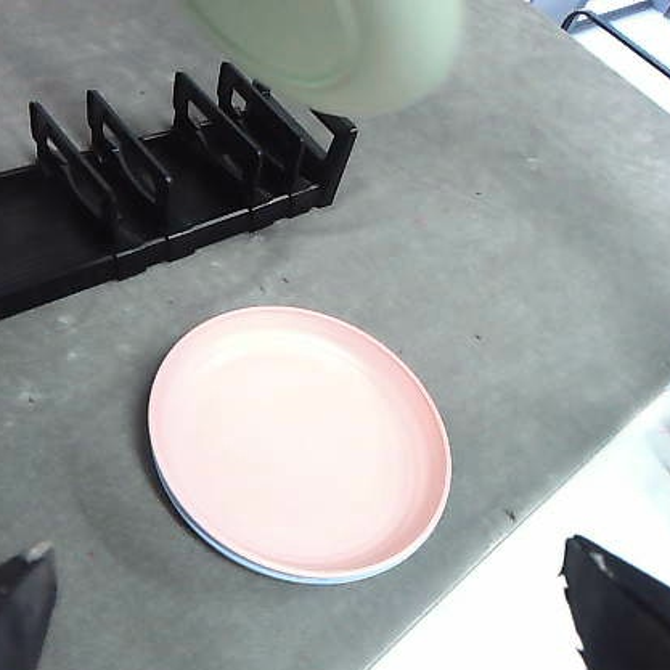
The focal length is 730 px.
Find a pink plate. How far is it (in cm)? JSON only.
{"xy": [301, 445], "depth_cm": 48.6}
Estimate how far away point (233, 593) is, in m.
0.428
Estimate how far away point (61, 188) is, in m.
0.553
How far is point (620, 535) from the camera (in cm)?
53.1
